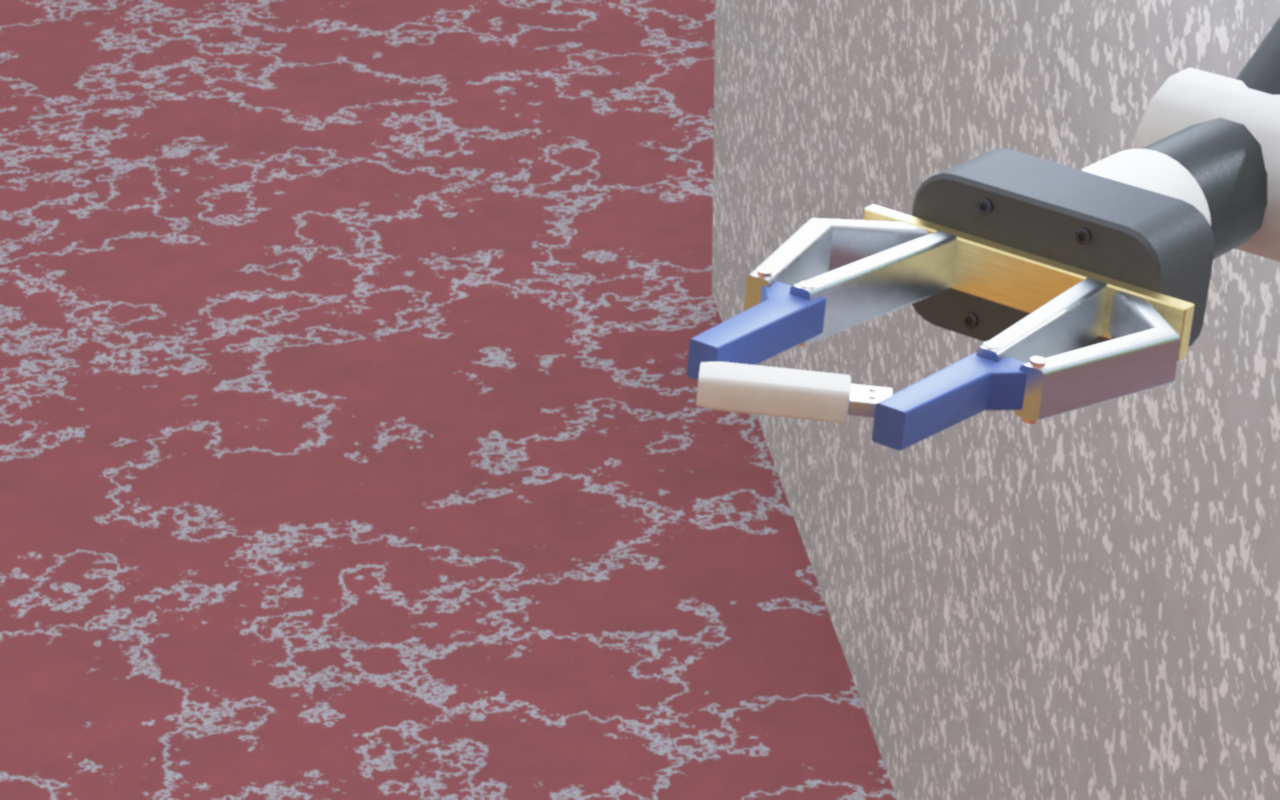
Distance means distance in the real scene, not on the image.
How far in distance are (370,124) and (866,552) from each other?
1.265 metres

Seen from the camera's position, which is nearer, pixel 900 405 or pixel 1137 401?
pixel 900 405

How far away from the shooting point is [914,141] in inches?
90.91

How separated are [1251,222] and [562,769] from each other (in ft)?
4.626

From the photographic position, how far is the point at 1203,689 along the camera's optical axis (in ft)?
5.532

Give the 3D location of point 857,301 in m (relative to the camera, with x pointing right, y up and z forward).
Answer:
(0.064, 0.029, 1.068)

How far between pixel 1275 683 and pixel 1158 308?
21.19 inches

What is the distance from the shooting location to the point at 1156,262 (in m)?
1.070

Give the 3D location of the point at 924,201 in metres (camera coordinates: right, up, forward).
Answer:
(0.087, 0.061, 1.111)

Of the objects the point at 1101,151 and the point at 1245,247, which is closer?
the point at 1245,247

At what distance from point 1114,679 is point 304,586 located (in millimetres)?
1043

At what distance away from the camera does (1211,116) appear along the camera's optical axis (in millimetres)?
1194

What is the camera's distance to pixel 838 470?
2659 millimetres

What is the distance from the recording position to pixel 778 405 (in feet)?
3.255

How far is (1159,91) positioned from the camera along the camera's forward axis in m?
1.210

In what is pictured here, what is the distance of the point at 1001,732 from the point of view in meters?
2.138

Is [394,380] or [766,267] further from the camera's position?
[394,380]
